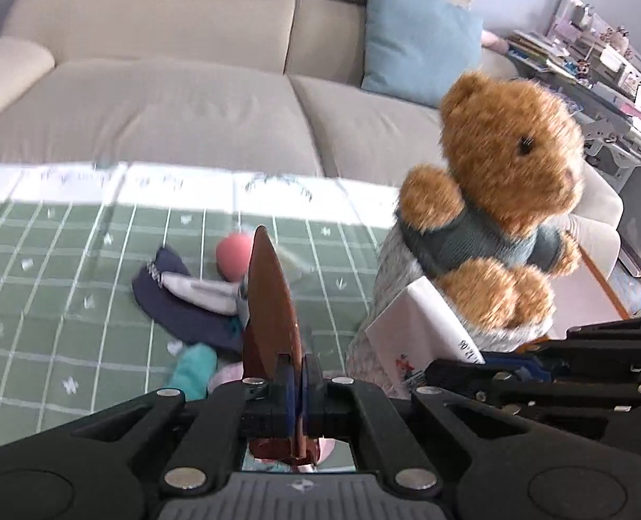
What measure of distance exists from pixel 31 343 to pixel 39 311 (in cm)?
3.9

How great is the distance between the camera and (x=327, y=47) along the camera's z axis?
43.12 inches

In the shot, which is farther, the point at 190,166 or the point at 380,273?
the point at 190,166

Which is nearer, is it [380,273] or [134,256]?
[380,273]

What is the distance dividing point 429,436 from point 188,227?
43.0 cm

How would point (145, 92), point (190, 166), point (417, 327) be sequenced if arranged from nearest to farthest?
1. point (417, 327)
2. point (190, 166)
3. point (145, 92)

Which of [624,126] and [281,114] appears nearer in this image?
[281,114]

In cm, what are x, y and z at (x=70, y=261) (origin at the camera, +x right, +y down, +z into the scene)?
(-27.3, 0.0, 37.0)

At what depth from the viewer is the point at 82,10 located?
2.740ft

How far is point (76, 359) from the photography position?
294 millimetres

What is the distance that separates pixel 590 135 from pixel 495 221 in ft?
4.76

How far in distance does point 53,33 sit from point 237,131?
802 millimetres

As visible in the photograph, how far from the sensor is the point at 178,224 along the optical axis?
461 mm

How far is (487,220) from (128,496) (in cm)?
26.6

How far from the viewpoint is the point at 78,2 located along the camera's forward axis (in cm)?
81.8

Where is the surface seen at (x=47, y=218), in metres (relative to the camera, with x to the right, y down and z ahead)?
(-0.342, -0.055, 0.406)

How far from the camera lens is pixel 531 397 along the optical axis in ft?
0.40

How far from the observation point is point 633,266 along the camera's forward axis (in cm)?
171.6

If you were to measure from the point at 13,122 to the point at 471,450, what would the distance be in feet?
2.83

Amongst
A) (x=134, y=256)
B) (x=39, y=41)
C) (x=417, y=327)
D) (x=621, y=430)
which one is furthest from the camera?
(x=39, y=41)

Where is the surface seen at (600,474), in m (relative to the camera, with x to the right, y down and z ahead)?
(0.051, 0.038, 0.050)

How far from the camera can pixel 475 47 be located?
1120 mm

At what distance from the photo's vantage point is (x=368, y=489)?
5.7 centimetres
